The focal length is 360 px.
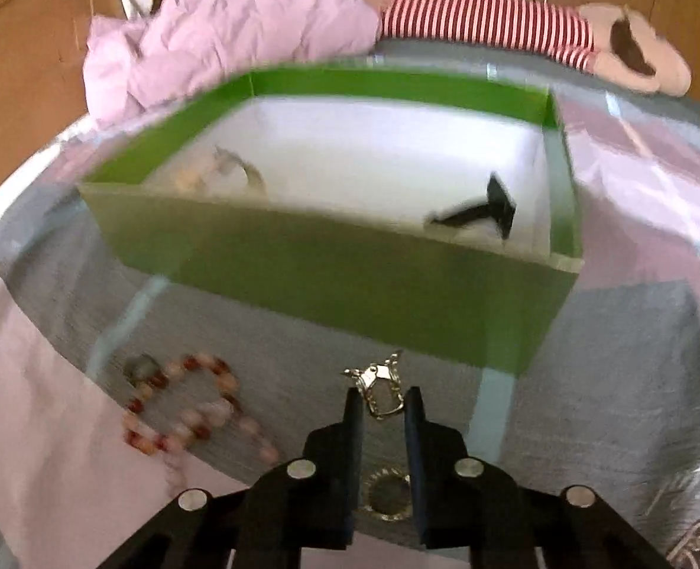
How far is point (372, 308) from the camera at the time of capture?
0.495 ft

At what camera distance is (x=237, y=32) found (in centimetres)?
46.1

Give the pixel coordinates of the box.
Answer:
[331, 275]

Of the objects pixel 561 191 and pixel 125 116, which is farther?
pixel 125 116

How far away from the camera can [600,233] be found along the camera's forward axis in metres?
0.19

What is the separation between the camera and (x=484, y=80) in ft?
0.76

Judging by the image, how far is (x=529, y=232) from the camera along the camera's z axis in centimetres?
18.1

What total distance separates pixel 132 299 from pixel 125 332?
0.087 feet

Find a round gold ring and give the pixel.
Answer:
(388, 494)

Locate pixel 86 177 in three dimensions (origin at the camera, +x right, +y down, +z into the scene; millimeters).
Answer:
(-171, -71, 182)

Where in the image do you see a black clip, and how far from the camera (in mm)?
(480, 213), 204 mm

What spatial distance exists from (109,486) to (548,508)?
0.581ft

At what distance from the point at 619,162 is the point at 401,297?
324 mm

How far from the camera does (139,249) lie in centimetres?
19.9

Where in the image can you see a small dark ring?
(141,365)

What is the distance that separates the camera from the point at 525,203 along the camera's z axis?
0.678ft

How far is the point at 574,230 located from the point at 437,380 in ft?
0.28

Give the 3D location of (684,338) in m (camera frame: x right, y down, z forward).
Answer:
(0.167, 0.024, 0.123)

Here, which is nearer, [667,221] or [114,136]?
[667,221]

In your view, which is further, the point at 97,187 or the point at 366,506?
the point at 97,187

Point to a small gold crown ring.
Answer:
[376,388]

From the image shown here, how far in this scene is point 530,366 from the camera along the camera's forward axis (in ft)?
0.49
